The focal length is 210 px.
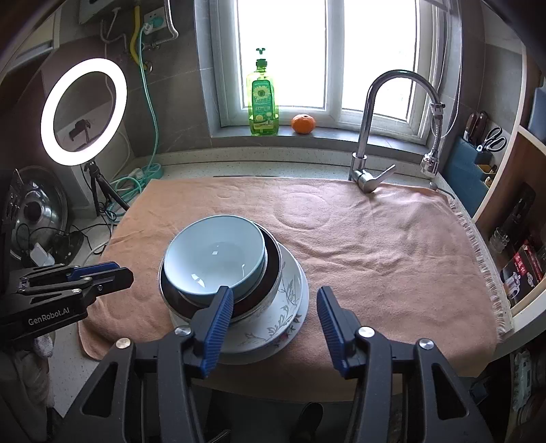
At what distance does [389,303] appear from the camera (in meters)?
0.285

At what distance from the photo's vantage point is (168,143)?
2.073 ft

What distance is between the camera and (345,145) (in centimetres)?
58.4

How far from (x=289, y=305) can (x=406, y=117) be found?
2.751ft

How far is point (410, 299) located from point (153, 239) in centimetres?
49.5

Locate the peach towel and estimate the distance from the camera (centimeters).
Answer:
(375, 245), 36.2 centimeters

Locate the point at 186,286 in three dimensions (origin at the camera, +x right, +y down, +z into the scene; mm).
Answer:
(-86, 48, 190)

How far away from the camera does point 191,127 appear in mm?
586

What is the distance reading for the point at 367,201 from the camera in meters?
0.442

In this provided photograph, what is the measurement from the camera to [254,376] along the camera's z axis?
0.239m

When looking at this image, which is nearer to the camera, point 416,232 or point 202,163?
point 416,232

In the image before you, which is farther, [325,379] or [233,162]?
[233,162]

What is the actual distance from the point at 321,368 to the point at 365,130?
0.473 metres

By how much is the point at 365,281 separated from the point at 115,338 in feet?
1.395

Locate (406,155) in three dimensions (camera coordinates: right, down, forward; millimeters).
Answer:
(441, -271, 565)

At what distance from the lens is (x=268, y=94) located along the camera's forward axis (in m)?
0.494

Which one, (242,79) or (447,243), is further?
(242,79)

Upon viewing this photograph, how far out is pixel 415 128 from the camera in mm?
613
